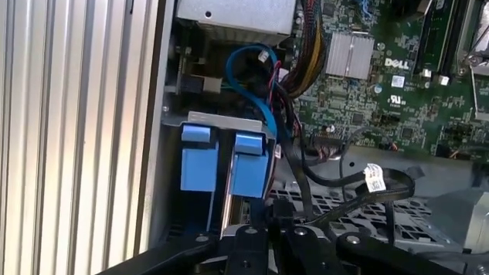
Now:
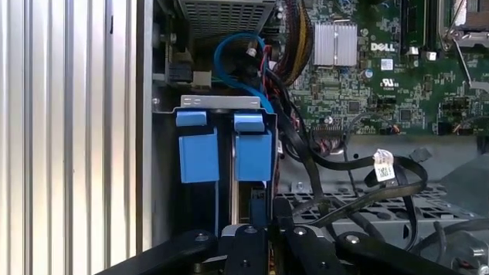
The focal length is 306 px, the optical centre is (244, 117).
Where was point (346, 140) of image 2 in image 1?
[344, 149]
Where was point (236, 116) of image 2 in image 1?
[237, 136]
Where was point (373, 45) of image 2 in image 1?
[388, 60]
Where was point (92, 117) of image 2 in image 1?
[105, 95]
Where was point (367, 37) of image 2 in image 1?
[383, 52]
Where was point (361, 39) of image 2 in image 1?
[376, 52]
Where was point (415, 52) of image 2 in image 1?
[428, 74]
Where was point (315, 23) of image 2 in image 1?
[333, 32]
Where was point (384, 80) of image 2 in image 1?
[392, 97]
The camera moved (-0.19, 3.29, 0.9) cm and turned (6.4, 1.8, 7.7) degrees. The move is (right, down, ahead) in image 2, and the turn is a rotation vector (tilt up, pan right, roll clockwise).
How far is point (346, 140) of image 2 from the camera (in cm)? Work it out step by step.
In image 1: (344, 149)
Lens distortion: small
Without the rotation = (344, 149) rotated by (-6.4, -1.8, -7.7) degrees = (341, 170)
Disparity in y = 170 - 140 = 30 px
Pixels from centre = 170 - 117 = 53 px
Depth = (focal length * move down - pixels from centre * move ahead) / disparity = (306 * 3.29 - 53 * 0.9) / 30 = (1006.74 - 47.7) / 30 = 959.04 / 30 = 32.0 cm
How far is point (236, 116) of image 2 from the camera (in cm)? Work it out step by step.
In image 1: (237, 136)
Lens distortion: small
Without the rotation = (237, 136) rotated by (-6.4, -1.8, -7.7) degrees = (232, 172)
Disparity in y = 172 - 116 = 56 px
Pixels from centre = 172 - 117 = 55 px
Depth = (focal length * move down - pixels from centre * move ahead) / disparity = (306 * 3.29 - 55 * 0.9) / 56 = (1006.74 - 49.5) / 56 = 957.24 / 56 = 17.1 cm
